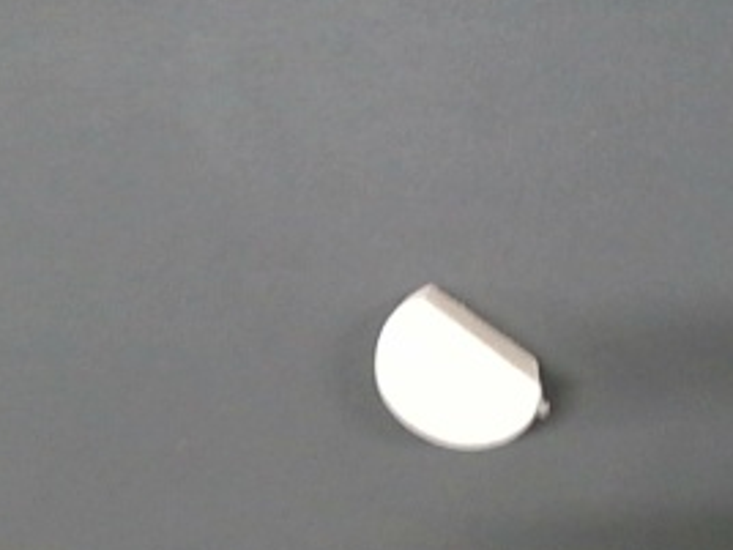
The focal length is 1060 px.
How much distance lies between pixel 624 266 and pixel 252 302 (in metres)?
0.14

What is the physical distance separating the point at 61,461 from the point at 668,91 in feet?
0.93

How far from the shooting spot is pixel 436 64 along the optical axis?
1.297 ft

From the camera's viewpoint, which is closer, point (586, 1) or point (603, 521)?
point (586, 1)

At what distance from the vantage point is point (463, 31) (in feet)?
1.28

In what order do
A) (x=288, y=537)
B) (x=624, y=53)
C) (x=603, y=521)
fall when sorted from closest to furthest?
(x=624, y=53) → (x=603, y=521) → (x=288, y=537)

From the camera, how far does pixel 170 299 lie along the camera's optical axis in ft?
1.41

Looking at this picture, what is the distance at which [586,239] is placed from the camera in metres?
0.39

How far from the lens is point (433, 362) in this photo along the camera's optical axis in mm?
380

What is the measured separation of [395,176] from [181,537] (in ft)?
0.58

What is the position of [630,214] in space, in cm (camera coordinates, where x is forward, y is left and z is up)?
(38.9, -9.7, 2.2)

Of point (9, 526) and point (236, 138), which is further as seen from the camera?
point (9, 526)

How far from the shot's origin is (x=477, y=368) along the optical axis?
0.38m

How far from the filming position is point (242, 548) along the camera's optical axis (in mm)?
439

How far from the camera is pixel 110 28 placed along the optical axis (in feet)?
1.37

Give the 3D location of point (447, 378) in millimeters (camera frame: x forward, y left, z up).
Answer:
(379, -29, -38)

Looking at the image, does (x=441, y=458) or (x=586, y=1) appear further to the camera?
(x=441, y=458)

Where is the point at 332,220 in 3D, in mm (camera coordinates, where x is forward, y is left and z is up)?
(412, 12, 20)

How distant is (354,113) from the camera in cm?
40.4

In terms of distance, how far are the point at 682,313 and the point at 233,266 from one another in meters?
0.17

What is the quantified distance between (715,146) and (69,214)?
0.25 metres

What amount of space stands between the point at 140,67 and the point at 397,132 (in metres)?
0.10

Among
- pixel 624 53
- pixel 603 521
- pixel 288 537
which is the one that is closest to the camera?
pixel 624 53
